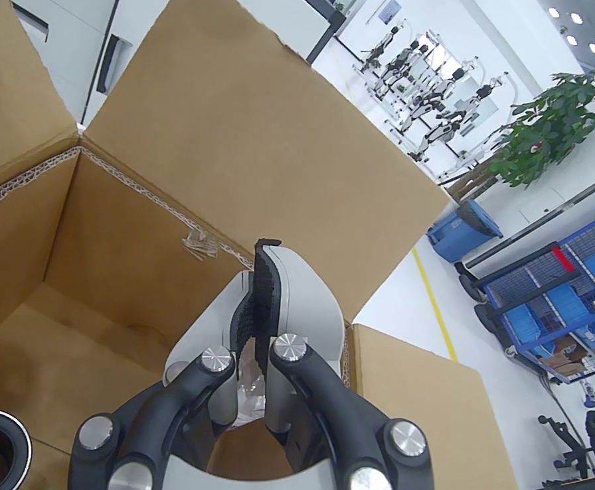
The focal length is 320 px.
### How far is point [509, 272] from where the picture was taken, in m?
3.37

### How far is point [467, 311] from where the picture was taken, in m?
3.12

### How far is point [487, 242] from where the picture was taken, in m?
3.47

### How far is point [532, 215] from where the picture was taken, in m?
3.26

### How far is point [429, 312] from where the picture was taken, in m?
2.51

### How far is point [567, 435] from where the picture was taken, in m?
2.59

